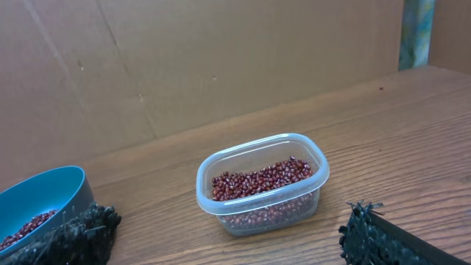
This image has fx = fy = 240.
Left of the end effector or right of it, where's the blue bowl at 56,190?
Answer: left
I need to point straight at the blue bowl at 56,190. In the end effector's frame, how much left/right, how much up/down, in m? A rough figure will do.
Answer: 0.28 m left / 0.17 m down
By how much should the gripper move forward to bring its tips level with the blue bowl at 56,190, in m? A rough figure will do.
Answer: about 0.23 m
